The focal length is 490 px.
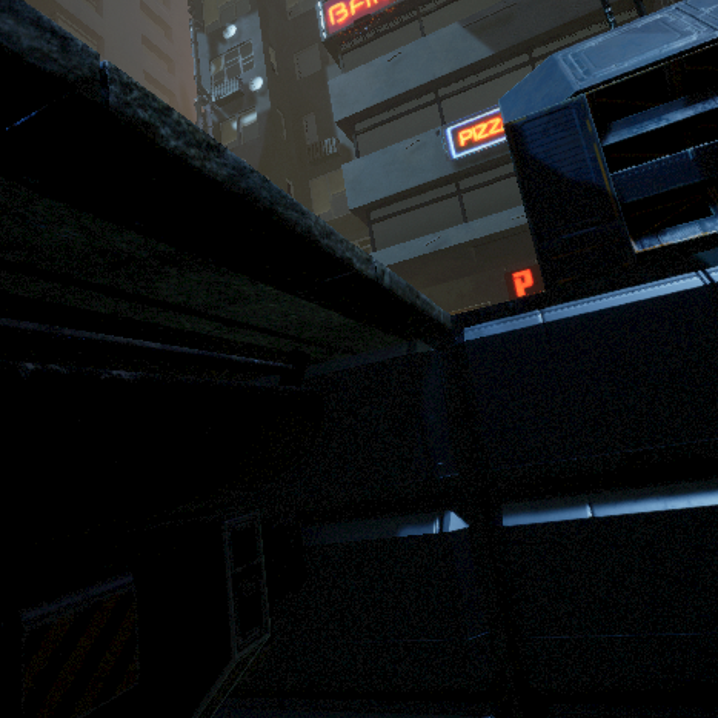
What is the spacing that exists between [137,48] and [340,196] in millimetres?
24830

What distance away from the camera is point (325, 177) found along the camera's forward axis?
59.9ft

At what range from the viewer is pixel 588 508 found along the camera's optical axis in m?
2.35

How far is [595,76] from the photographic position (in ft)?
9.93

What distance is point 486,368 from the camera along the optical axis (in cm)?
257

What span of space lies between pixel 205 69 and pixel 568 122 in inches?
815

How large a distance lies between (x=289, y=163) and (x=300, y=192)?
3.69 ft

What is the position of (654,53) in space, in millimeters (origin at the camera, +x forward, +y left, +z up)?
(2895, -1870, 1939)

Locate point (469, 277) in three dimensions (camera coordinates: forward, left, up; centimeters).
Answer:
(1549, -358, 267)

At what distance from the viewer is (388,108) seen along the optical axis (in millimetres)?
14214

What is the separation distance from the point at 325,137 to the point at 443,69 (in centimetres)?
626

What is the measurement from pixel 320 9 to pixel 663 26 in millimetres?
15480

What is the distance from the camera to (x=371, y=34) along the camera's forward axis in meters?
14.8

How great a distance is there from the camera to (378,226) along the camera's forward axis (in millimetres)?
14056

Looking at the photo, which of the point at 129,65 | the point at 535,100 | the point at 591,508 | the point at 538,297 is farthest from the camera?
the point at 129,65

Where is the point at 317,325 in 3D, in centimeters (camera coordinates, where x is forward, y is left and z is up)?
(284, 23, 21)

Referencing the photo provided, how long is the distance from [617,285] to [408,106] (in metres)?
13.4

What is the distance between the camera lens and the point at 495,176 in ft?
41.8

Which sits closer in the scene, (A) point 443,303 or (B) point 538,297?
(B) point 538,297

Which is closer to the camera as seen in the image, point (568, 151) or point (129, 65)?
point (568, 151)

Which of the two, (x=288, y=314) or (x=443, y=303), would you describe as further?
(x=443, y=303)

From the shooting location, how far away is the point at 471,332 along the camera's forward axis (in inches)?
105

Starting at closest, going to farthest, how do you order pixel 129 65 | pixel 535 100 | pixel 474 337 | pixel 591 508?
pixel 591 508 < pixel 474 337 < pixel 535 100 < pixel 129 65
